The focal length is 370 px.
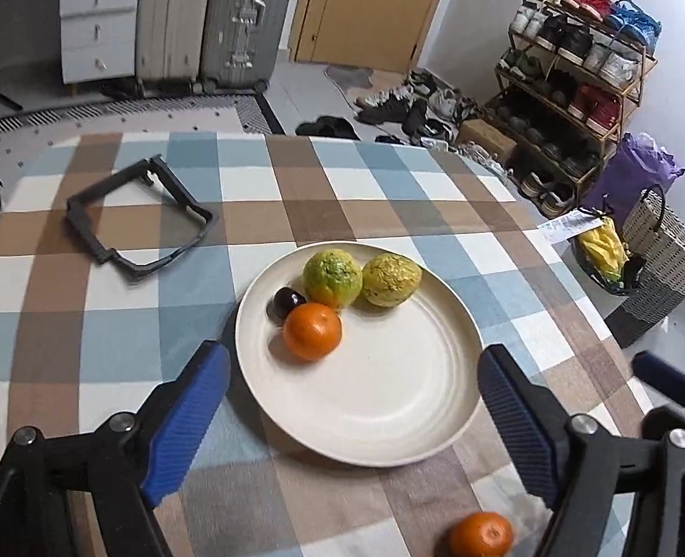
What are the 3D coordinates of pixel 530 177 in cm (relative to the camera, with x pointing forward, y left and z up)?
(177.6, -101.0, 52.9)

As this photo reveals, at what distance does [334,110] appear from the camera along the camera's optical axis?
6.440 feet

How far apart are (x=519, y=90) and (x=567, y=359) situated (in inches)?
83.55

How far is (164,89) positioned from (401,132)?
1304 mm

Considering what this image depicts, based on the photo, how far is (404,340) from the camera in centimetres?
38.0

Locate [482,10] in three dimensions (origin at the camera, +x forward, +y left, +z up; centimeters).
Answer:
(219.8, -108.2, 205.7)

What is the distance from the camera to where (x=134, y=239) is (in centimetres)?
37.9

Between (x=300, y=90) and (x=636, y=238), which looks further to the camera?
(x=300, y=90)

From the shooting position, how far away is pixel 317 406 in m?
0.31

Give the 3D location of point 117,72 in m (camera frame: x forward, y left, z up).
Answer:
(1.430, 1.159, 1.007)

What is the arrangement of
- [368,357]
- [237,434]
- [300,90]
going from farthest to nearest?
1. [300,90]
2. [368,357]
3. [237,434]

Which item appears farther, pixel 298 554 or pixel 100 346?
pixel 100 346

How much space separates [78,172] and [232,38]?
4.899ft

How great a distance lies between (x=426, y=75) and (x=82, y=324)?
3.04 metres

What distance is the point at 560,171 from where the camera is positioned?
1621 mm

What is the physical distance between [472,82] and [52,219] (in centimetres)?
291.1

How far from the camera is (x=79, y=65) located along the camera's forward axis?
1313mm

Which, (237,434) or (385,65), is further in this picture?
(385,65)

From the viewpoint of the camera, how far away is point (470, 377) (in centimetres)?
35.0

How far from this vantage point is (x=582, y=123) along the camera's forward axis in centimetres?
144.5

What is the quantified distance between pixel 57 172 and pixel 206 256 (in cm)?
28.7

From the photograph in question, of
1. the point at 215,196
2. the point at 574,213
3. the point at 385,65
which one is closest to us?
the point at 215,196

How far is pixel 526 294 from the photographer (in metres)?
0.49
